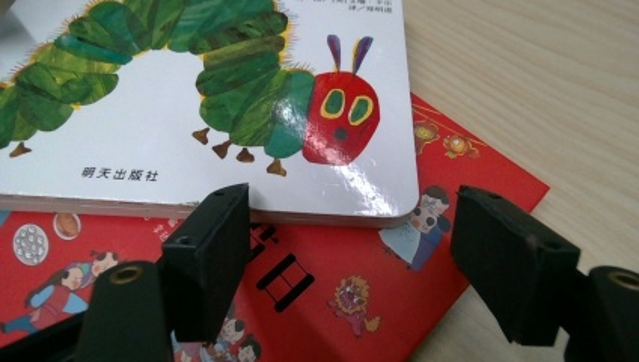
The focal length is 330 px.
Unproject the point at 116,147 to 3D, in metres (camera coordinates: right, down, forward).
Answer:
(-0.069, -0.012, 0.111)

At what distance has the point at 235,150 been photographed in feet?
0.366

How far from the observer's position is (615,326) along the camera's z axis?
48 mm

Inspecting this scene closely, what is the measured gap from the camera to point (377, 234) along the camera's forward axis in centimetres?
10.9

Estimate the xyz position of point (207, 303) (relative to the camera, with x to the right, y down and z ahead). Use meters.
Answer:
(-0.022, 0.024, 0.063)

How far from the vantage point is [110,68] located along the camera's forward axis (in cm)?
12.9

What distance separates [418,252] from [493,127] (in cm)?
7.4

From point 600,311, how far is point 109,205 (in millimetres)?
126

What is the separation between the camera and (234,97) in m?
0.122

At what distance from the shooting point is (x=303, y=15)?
14.2 centimetres

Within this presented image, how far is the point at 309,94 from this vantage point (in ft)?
0.358

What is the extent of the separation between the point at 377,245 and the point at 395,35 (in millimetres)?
83

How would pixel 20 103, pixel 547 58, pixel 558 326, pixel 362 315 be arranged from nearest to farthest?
pixel 558 326, pixel 362 315, pixel 20 103, pixel 547 58

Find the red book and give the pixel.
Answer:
[302,300]

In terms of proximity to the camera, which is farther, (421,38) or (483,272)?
(421,38)

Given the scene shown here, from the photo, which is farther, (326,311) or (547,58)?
(547,58)

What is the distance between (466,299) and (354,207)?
0.050 m

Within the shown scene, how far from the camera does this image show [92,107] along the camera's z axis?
120mm
